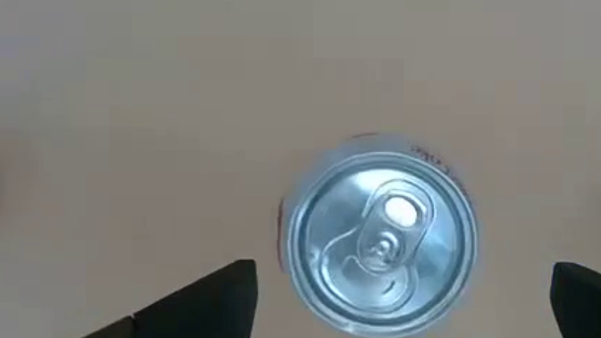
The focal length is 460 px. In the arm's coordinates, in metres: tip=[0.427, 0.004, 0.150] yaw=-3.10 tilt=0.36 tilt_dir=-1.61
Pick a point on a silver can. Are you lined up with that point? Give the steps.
Silver can: at (379, 227)
Where the gripper would land: (397, 266)
Gap right in the picture ≈ -0.006 m
Gap up in the picture ≈ 0.011 m
Picture right, in the arm's axes = (cos(yaw), sin(yaw)) = (cos(-3.10), sin(-3.10)) = (-0.999, -0.042)
Picture up, in the arm's axes = (-sin(yaw), cos(yaw)) = (0.042, -0.999)
Move = gap right × picture right + gap up × picture up = -0.006 × (-0.999, -0.042) + 0.011 × (0.042, -0.999) = (0.006, -0.011) m
New position = tip + move = (0.427, 0.004) + (0.006, -0.011) = (0.433, -0.007) m
Length of the move = √(0.006² + (-0.011)²) = 0.013 m
Lined up (within 0.02 m)? 0.013 < 0.02, so yes
